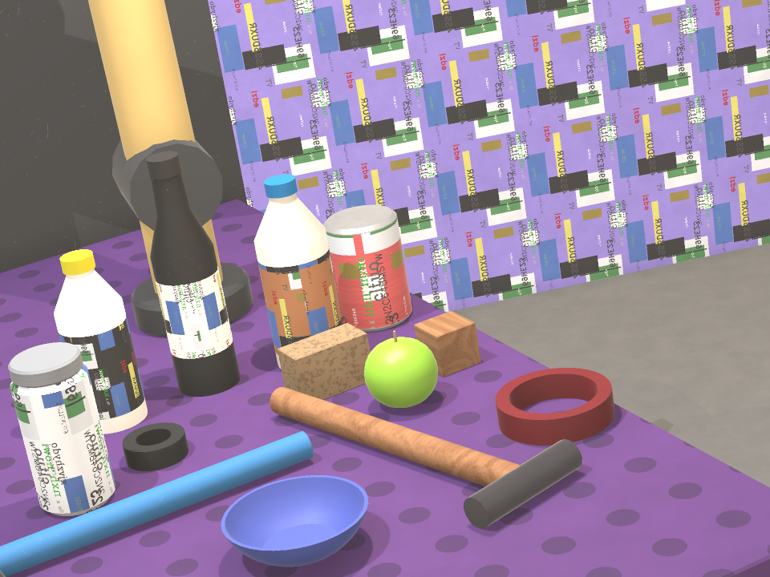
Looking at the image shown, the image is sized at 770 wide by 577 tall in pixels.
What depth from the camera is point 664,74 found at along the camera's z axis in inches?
163.38

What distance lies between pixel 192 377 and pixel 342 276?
0.603ft

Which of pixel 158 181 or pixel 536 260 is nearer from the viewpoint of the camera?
pixel 158 181

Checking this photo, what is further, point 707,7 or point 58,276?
point 707,7

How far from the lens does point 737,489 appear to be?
4.543ft

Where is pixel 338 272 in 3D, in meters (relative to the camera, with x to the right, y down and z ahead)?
(-0.045, -0.015, 1.769)

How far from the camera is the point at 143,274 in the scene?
2.041 metres

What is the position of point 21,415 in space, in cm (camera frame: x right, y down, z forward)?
(-30.1, 10.5, 148.6)

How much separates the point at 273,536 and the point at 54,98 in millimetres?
849

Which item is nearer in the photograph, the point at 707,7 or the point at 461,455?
the point at 461,455

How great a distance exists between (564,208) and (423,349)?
2.667 metres

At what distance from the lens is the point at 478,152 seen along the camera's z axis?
13.570ft

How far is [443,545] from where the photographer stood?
137.5cm

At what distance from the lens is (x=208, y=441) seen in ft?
5.281

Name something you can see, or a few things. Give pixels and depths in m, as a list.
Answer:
- box (326,362): 1.643 m

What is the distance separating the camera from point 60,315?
162.5cm

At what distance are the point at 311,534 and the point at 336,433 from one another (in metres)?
0.172

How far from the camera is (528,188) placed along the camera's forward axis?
4.188 meters
